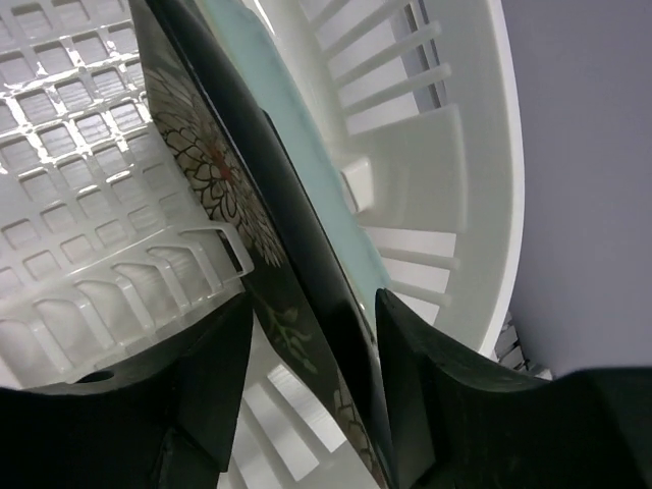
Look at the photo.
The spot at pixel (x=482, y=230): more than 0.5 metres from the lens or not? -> No
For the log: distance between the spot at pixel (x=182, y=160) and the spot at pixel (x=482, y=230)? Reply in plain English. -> In the real scene, the spot at pixel (x=182, y=160) and the spot at pixel (x=482, y=230) are separated by 0.20 metres, point to point.
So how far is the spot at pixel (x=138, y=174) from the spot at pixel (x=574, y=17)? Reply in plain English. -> The spot at pixel (x=138, y=174) and the spot at pixel (x=574, y=17) are 0.33 metres apart.
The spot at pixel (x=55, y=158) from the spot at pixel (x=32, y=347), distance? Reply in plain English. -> Taking depth into account, the spot at pixel (x=55, y=158) and the spot at pixel (x=32, y=347) are 0.12 metres apart.
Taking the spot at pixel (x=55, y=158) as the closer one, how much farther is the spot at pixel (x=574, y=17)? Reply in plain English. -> With the spot at pixel (x=55, y=158) set to zero depth, the spot at pixel (x=574, y=17) sits at 0.04 metres.
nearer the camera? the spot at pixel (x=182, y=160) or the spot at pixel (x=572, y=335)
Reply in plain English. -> In the comparison between the spot at pixel (x=182, y=160) and the spot at pixel (x=572, y=335), the closer to the camera is the spot at pixel (x=182, y=160).
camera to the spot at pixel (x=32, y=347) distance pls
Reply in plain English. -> From the viewpoint of this photo, the spot at pixel (x=32, y=347) is 0.25 metres away.
